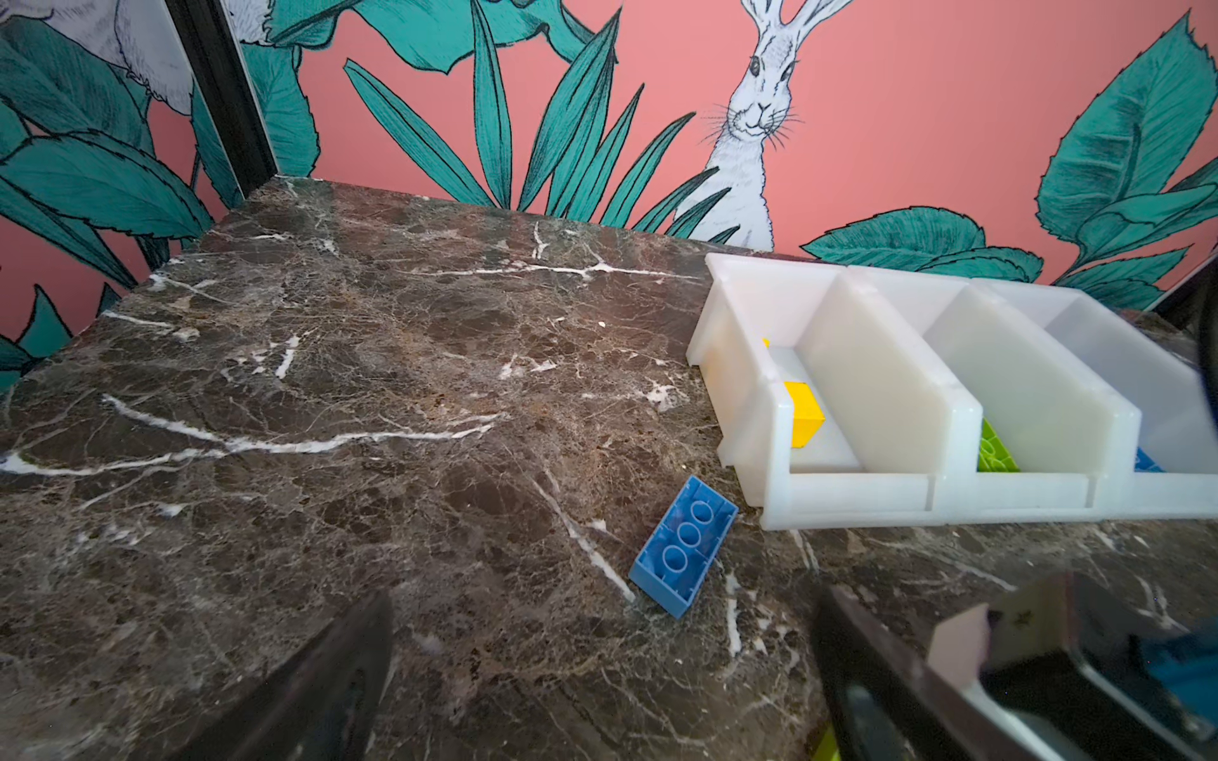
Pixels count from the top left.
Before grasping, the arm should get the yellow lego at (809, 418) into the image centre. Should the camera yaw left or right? right
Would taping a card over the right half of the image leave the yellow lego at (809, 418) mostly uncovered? no
